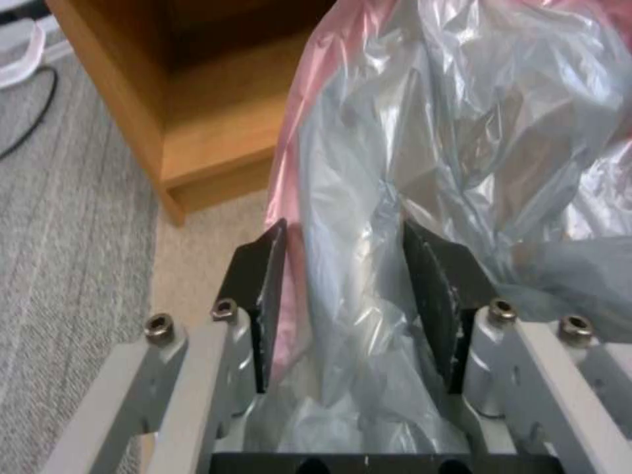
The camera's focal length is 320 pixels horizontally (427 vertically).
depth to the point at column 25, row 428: 36.3 cm
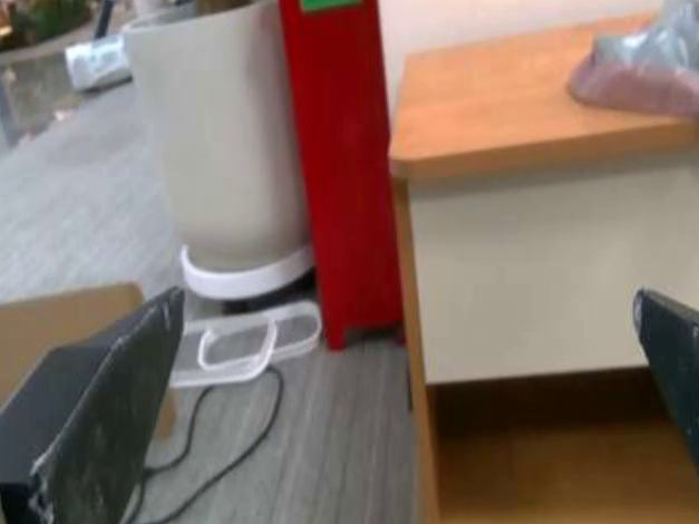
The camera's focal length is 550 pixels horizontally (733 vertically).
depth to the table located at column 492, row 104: 47.5 cm
